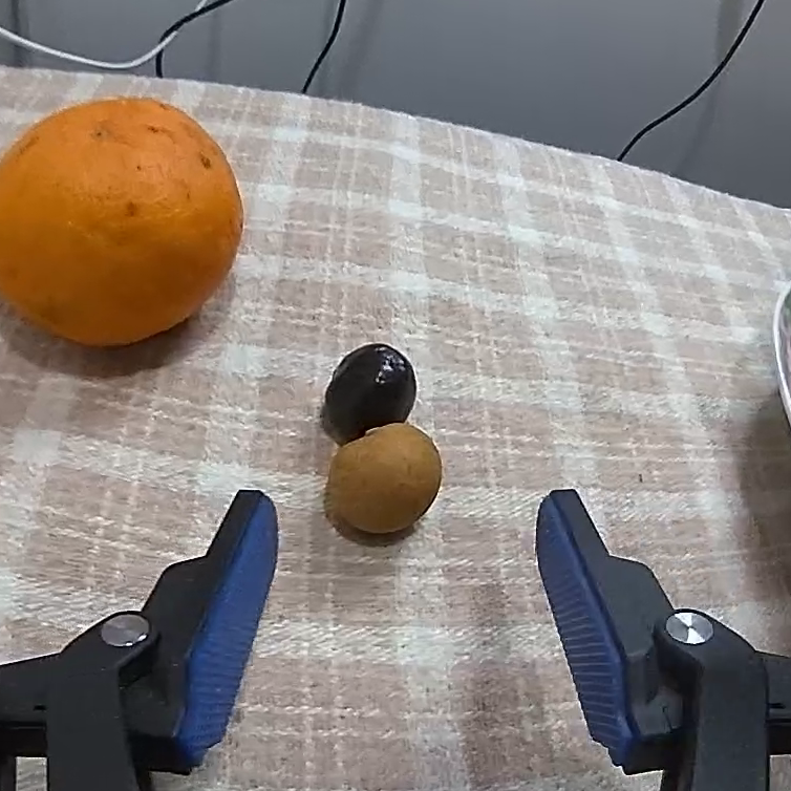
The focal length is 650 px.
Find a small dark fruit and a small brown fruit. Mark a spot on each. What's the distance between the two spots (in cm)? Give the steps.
Small dark fruit: at (370, 392), depth ≈ 15.7 cm
Small brown fruit: at (382, 477), depth ≈ 14.0 cm
Offset in the image plane ≈ 1.8 cm
Depth offset = 15.7 - 14.0 = 1.7 cm
Total distance = sqrt(offset in the image plane^2 + depth offset^2) = sqrt(1.8^2 + 1.7^2) = 2.5 cm
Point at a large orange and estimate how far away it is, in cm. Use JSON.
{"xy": [114, 212], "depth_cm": 13.4}
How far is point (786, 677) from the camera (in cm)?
6.8
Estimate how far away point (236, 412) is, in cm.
16.3
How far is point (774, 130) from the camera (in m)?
0.470
